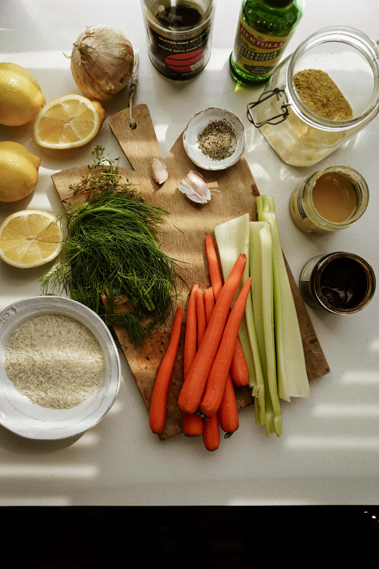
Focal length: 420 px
the yellow onion at column 101, row 61_width:
0.08 m
length estimate for the bunch of fresh dill at column 114, row 254:
0.21 m
real length of the pale celery rib at column 247, row 336:
0.22 m
the string loop on board at column 132, row 91 camera distance:
0.46 m
max dimension of the orange carrot at column 209, row 343:
0.17 m
sensor-to-yellow onion at column 101, row 61 distance:
0.43 m
